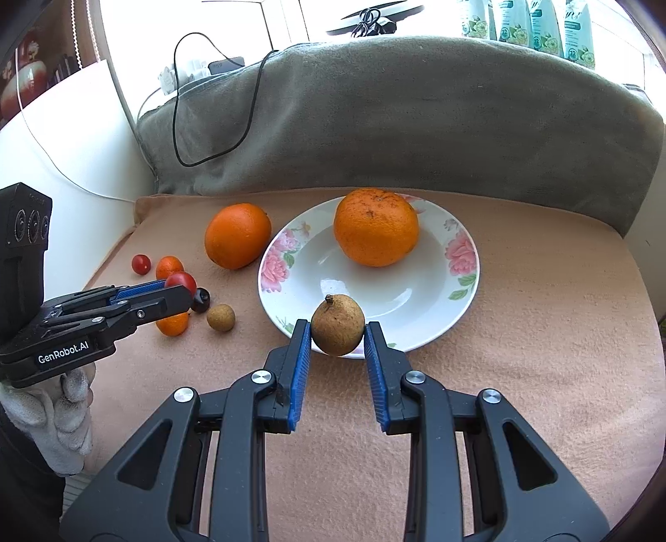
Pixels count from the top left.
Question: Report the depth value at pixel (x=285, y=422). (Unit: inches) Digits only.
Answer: 2.5

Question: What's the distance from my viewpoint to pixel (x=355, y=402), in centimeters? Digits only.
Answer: 15.0

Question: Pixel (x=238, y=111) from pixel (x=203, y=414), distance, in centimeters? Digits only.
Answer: 32.2

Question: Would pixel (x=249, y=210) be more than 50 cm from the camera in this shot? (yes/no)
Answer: No.

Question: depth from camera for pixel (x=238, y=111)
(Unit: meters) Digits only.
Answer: 0.265

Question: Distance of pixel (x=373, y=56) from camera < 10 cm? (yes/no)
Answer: No.

